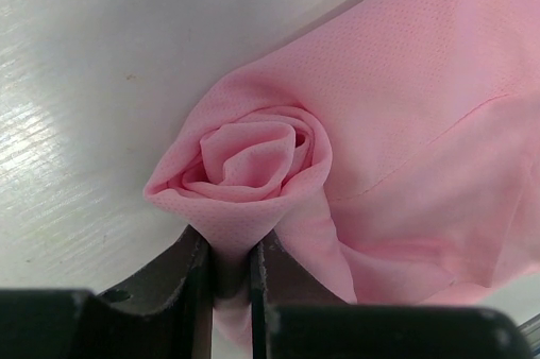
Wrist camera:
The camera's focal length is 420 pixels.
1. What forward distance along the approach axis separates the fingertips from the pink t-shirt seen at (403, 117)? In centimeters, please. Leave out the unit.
3.9
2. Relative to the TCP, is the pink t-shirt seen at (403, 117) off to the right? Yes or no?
Yes.
